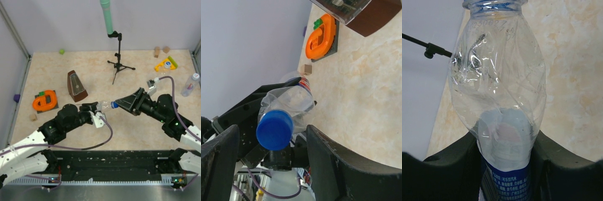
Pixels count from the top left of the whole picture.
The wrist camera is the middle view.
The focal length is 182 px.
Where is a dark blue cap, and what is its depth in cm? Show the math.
Location: (274, 130)
Opposite edges: (268, 149), (281, 110)
Apparent span = sqrt((281 - 268)^2 + (149 - 110)^2) = 41 px
Actual span: about 3.5 cm
Distance from the camera = focal length * actual span / apparent span = 182 * 3.5 / 41 = 15.5 cm
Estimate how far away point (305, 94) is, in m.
0.225
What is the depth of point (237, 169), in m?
0.246
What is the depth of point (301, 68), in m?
0.647
